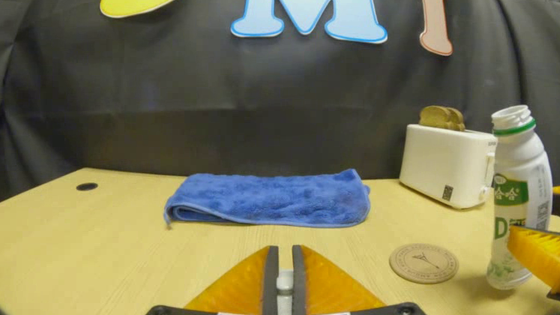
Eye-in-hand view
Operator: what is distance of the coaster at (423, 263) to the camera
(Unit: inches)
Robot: 9.3 inches
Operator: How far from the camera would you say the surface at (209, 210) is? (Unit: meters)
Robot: 0.365 meters
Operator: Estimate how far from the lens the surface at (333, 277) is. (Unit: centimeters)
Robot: 10.5 centimeters
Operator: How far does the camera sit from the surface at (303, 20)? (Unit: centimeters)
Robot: 50.4 centimeters
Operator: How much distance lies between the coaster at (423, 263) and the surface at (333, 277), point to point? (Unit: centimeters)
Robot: 22.4 centimeters
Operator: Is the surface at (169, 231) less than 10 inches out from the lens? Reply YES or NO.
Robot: NO
